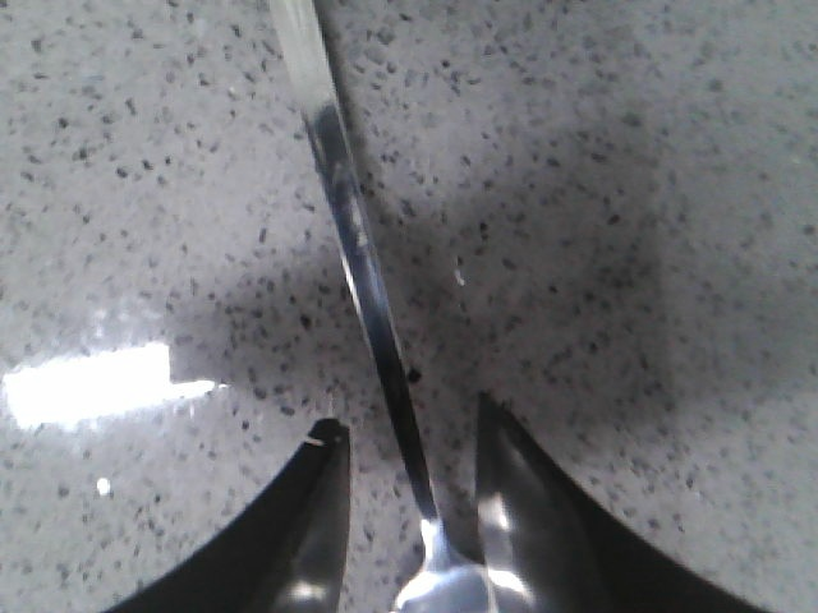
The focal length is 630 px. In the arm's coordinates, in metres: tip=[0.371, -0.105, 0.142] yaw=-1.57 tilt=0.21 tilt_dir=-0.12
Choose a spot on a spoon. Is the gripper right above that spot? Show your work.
Spoon: at (453, 584)
Spot straight below the gripper: (416, 417)
Gap right in the image ≈ 0.008 m
Gap up in the image ≈ -0.042 m
Image right, in the arm's axes = (cos(yaw), sin(yaw)) = (cos(-1.57), sin(-1.57)) = (0.001, -1.000)
Image up, in the arm's axes = (-sin(yaw), cos(yaw)) = (1.000, 0.001)
Move = gap right * image right + gap up * image up = 0.008 * (0.001, -1.000) + (-0.042) * (1.000, 0.001) = (-0.042, -0.008) m
New position = tip + move = (0.371, -0.105) + (-0.042, -0.008) = (0.329, -0.113) m
Distance to move = sqrt((-0.042)^2 + (-0.008)^2) = 0.043 m
Lined up (within 0.02 m)? 0.043 >= 0.02, so no
